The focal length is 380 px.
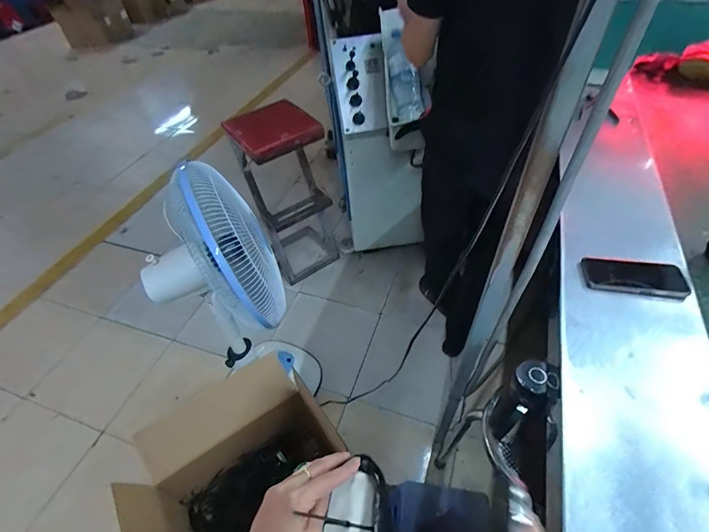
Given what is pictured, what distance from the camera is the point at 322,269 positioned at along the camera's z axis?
191.2 cm

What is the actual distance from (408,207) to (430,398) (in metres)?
0.777

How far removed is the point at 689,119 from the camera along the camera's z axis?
1264 millimetres

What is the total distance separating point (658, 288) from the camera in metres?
0.714

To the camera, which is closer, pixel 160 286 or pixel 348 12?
pixel 160 286

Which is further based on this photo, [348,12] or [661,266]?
[348,12]

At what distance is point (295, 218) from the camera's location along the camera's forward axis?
1639mm

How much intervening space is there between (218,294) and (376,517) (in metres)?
0.726

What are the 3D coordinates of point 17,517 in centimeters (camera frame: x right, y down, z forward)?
(-109.6, 81.6, 123.8)

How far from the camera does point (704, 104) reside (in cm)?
132.2

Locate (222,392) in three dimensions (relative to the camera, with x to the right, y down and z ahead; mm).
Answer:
(-504, 483, 1456)

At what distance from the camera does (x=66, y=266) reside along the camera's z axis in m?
2.183

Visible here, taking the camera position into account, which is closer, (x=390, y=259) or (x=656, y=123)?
(x=656, y=123)

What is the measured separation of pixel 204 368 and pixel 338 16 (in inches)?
58.87

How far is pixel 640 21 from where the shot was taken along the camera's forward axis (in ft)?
1.191

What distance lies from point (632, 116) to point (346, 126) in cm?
87.5

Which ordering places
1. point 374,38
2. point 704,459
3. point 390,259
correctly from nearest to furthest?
1. point 704,459
2. point 374,38
3. point 390,259

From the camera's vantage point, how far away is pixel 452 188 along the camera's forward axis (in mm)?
1246

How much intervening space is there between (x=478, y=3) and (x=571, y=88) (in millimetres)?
544

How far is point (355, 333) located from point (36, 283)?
1640 mm

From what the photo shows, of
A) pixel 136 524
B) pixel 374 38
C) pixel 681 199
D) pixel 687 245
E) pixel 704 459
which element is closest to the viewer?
pixel 704 459

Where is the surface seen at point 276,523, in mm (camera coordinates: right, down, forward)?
(-72, 239, 353)

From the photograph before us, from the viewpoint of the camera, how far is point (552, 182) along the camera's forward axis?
513mm
